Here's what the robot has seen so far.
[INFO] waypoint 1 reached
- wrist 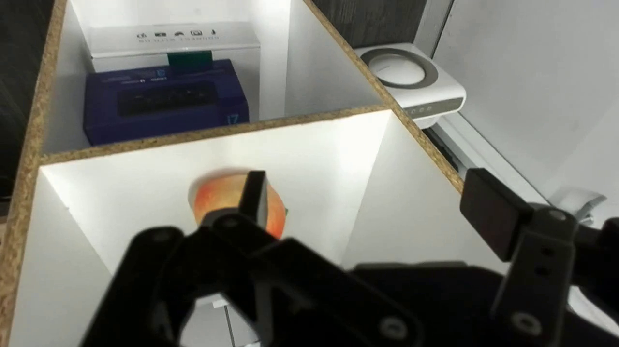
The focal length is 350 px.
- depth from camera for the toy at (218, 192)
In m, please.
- 0.271m
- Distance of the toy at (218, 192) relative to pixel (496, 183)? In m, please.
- 0.194m
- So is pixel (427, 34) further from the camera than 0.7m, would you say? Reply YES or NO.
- YES
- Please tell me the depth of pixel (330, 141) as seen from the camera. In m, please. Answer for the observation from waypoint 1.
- 0.294m
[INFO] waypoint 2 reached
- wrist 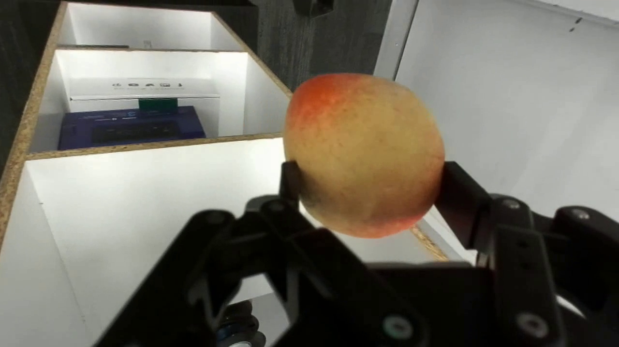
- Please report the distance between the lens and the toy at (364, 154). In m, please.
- 0.145m
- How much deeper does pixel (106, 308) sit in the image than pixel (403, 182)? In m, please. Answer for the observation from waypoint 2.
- 0.259m
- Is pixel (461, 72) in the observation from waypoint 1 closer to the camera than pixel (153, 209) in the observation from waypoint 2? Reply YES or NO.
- NO
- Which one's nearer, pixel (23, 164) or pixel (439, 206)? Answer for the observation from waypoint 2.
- pixel (439, 206)
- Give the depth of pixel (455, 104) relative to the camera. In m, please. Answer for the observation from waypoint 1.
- 1.171m
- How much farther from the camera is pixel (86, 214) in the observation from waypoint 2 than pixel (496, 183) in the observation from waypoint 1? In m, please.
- 0.191m
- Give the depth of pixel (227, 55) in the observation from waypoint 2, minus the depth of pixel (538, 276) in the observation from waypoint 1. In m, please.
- 0.472m
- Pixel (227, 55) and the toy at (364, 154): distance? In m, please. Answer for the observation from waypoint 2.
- 0.472m
